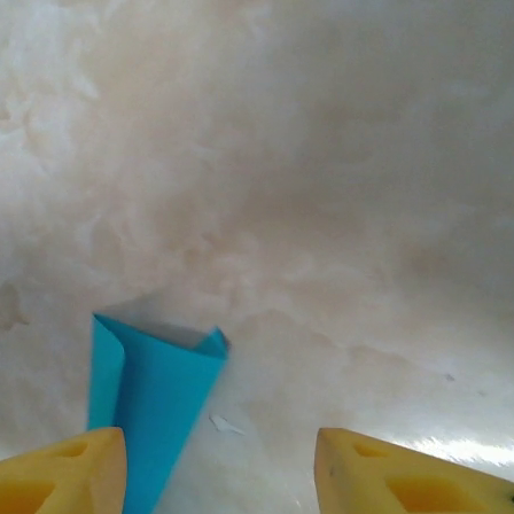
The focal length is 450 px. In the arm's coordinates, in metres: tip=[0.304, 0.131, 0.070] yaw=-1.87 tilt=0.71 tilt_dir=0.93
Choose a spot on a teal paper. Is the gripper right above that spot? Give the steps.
Teal paper: pixel (150, 383)
Going straight down, the gripper lands at: (344, 358)
Error right in the picture: about -0.086 m
Error up in the picture: about -0.034 m
Picture right, in the arm's axes = (cos(yaw), sin(yaw)) = (cos(-1.87), sin(-1.87)) = (-0.295, -0.956)
Picture up, in the arm's axes = (-sin(yaw), cos(yaw)) = (0.956, -0.295)
Move = error right * picture right + error up * picture up = -0.086 * (-0.295, -0.956) + (-0.034) * (0.956, -0.295) = (-0.007, 0.092) m
Goal = tip + move = (0.304, 0.131) + (-0.007, 0.092) = (0.297, 0.223) m
Length of the move = sqrt((-0.007)^2 + 0.092^2) = 0.092 m
Lined up (within 0.02 m)? 0.092 >= 0.02, so no
